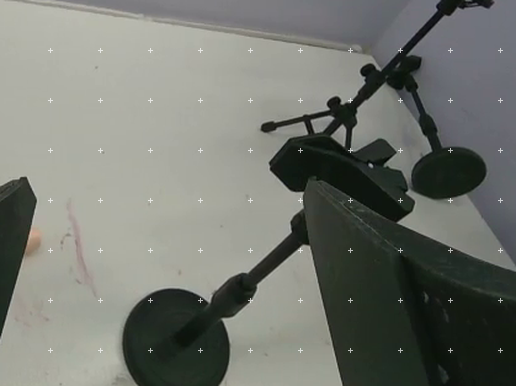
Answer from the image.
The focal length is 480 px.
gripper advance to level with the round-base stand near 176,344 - 59 mm
